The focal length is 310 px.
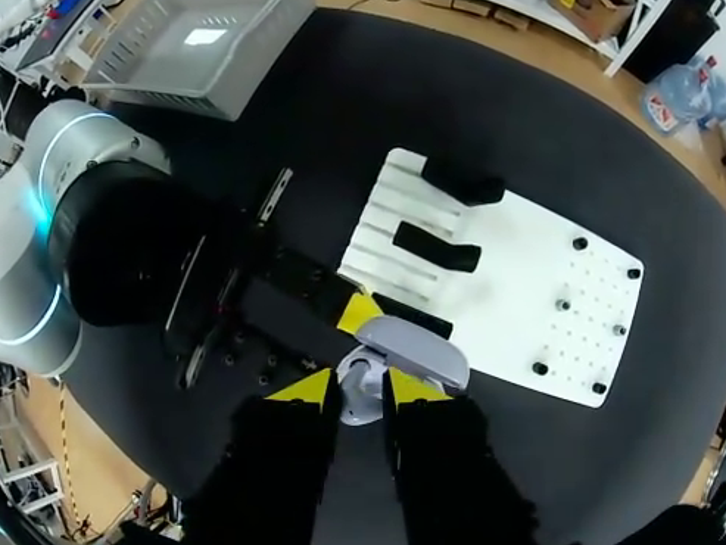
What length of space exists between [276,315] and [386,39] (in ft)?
1.08

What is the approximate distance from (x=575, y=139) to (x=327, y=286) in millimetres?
310

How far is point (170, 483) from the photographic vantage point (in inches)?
10.63

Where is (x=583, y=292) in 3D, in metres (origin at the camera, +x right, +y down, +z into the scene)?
(0.206, 0.021, 0.239)

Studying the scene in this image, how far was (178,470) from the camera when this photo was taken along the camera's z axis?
0.27m

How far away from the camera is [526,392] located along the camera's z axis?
242 mm

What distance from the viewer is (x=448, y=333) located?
213 millimetres

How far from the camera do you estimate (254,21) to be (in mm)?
218

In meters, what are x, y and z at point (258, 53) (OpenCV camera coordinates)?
(-0.115, -0.235, 0.262)

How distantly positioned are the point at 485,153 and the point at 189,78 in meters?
0.39

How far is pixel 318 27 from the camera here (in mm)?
301

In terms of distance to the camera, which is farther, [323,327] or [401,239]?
[323,327]

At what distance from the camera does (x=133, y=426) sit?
0.918 ft

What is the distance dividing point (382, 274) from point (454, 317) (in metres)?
0.07

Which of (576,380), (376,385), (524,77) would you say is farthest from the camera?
(524,77)

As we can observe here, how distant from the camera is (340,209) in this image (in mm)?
276

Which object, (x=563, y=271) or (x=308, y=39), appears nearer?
(x=563, y=271)

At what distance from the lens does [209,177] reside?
0.29 meters

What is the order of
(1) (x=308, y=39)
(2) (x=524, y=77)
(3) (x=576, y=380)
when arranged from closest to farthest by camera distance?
1. (3) (x=576, y=380)
2. (2) (x=524, y=77)
3. (1) (x=308, y=39)

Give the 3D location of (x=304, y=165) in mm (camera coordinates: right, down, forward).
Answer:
(-57, -102, 284)

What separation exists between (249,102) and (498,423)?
0.42 m

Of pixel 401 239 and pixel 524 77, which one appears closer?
pixel 401 239

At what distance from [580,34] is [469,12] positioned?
579mm
